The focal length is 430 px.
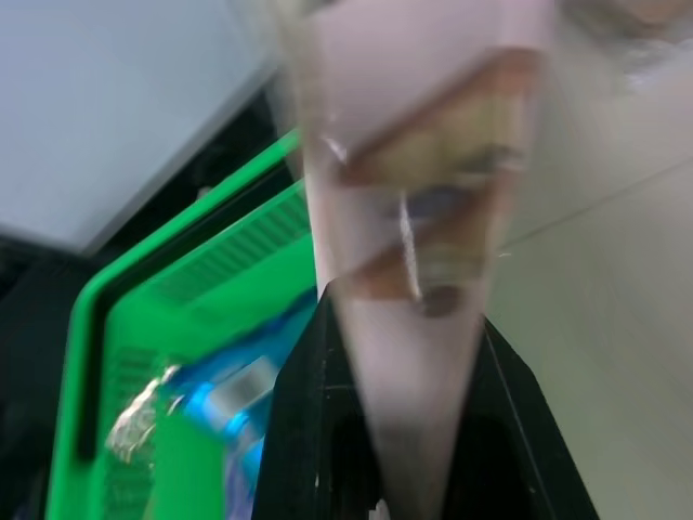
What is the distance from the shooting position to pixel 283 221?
30.5 centimetres

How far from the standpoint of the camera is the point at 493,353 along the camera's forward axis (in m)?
0.07

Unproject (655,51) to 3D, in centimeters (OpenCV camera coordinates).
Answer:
(19.7, -13.5, 26.9)

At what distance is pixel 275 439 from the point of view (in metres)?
0.06

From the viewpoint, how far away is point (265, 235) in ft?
1.03

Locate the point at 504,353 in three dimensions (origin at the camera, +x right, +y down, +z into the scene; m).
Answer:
(0.025, 0.015, 0.068)

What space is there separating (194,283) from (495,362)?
318mm

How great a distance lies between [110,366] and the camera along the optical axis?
13.12 inches

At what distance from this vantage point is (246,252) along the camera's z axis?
327 millimetres

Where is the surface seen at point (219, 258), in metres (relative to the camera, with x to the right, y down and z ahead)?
(-0.098, -0.002, 0.330)

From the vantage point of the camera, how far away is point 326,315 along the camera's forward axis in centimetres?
6.8

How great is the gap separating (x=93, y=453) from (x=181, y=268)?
0.472 ft

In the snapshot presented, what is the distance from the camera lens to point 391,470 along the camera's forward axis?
0.06 m

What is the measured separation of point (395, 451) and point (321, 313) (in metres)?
0.02

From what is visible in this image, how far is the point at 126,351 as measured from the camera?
0.35 m

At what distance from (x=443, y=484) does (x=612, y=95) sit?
305 millimetres
